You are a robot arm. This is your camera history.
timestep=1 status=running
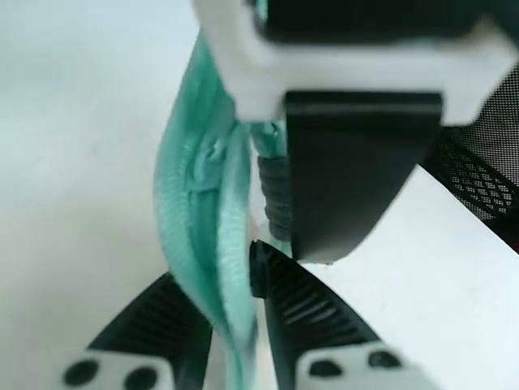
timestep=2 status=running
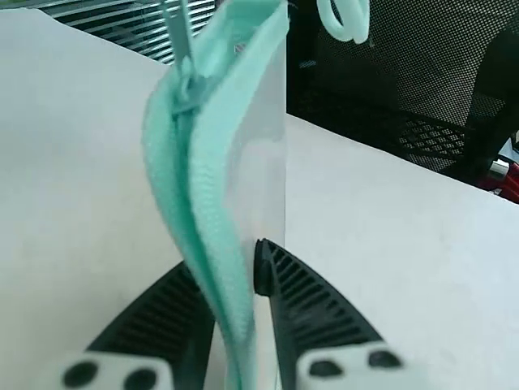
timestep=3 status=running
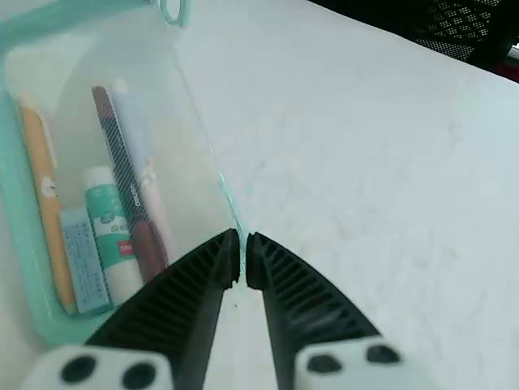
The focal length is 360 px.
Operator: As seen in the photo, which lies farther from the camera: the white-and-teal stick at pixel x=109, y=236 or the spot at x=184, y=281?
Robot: white-and-teal stick at pixel x=109, y=236
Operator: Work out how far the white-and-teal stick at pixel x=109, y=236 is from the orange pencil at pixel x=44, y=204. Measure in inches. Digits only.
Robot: 1.9
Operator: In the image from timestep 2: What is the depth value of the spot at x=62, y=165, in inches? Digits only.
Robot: 13.1
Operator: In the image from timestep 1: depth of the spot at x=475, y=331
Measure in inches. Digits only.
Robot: 12.9
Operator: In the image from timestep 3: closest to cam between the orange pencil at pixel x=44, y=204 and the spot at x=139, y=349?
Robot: spot at x=139, y=349
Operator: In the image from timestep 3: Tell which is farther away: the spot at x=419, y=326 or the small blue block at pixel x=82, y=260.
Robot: spot at x=419, y=326
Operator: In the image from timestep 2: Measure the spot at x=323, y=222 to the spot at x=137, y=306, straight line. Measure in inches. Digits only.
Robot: 10.2
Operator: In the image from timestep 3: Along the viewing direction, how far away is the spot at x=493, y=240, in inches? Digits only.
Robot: 11.8
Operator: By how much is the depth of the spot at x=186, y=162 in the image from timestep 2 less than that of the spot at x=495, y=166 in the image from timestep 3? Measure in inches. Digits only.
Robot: 10.1
